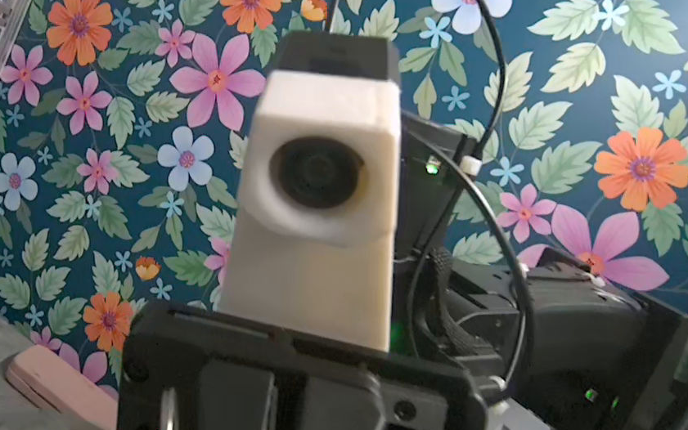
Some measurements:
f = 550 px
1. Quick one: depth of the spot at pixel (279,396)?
Approximately 15.3 cm.
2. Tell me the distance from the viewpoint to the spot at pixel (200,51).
Approximately 76.8 cm.
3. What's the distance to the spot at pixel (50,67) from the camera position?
Approximately 77.9 cm.
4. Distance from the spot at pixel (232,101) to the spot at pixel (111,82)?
Approximately 19.8 cm.
